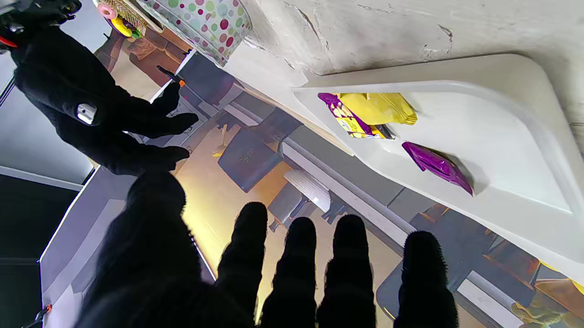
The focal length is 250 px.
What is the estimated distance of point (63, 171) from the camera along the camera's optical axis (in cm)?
295.4

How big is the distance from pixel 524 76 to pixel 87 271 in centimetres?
121.9

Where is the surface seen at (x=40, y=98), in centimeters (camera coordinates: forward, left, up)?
(22.0, 21.7, 6.4)

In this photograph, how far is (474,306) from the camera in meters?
0.393

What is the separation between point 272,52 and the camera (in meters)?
0.422

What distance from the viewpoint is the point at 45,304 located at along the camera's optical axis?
95.4 cm

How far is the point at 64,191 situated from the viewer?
2958mm

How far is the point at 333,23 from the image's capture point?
0.235m

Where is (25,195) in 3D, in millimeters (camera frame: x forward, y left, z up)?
(2595, 2719, -279)

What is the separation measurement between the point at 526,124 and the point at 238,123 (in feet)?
2.419

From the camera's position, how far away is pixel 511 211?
0.829 feet

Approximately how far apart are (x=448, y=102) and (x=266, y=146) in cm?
53.2

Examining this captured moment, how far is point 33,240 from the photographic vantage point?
239.4 centimetres

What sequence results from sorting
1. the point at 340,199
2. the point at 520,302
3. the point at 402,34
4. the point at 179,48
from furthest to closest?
1. the point at 179,48
2. the point at 340,199
3. the point at 520,302
4. the point at 402,34

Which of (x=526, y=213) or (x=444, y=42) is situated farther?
(x=526, y=213)

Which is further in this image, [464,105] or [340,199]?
[340,199]

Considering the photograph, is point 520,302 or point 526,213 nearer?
point 526,213

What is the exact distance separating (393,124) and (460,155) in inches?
3.16

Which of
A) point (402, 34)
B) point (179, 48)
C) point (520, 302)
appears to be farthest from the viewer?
point (179, 48)

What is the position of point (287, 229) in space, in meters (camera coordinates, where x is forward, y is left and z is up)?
(0.579, -0.012, -0.141)

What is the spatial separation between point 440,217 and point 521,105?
418 millimetres

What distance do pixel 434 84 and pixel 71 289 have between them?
49.79 inches

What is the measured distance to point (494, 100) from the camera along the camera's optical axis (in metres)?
0.112
